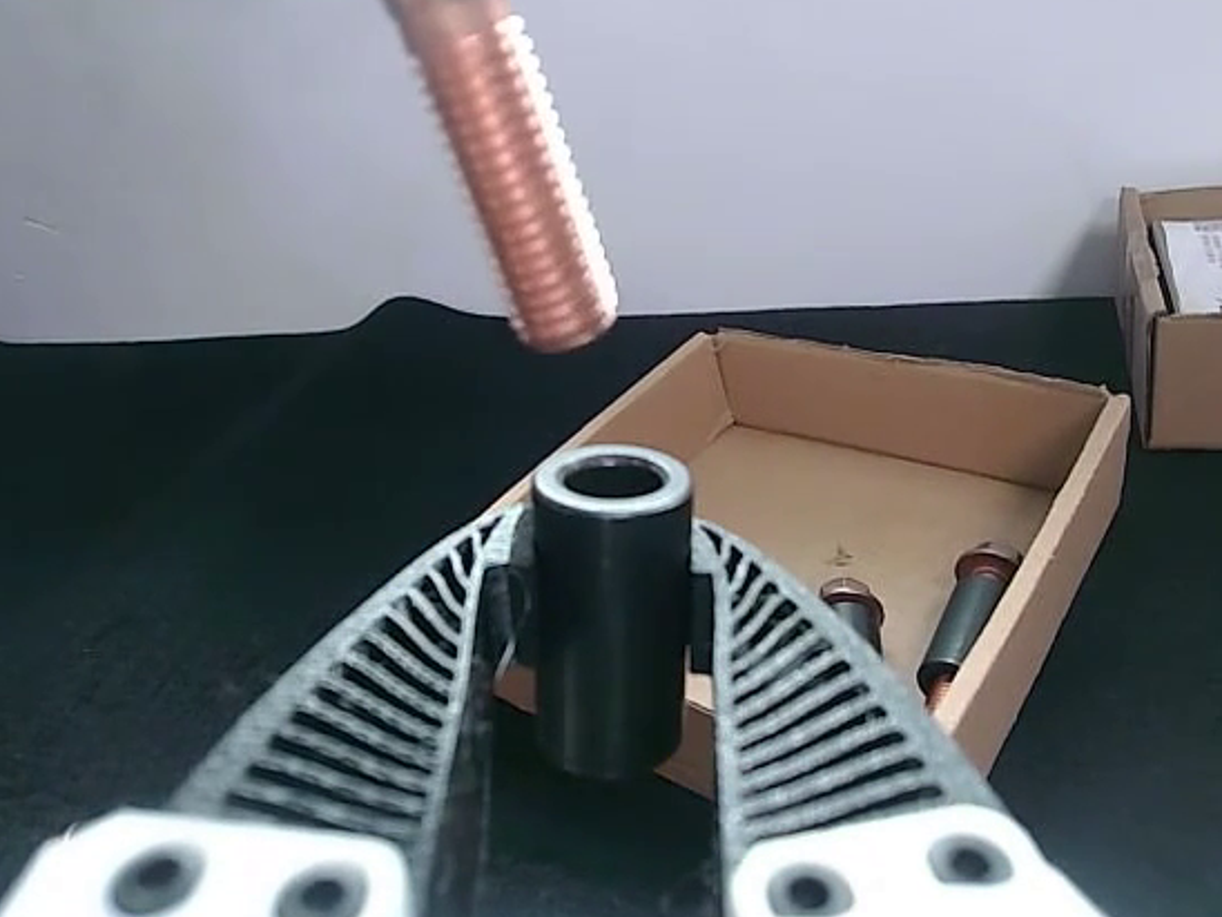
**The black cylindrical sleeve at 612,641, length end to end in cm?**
Probably 4.2 centimetres.

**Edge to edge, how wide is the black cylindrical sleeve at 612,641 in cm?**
I'd put it at 2.0 centimetres.

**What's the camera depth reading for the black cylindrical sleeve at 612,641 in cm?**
That's 12.2 centimetres.

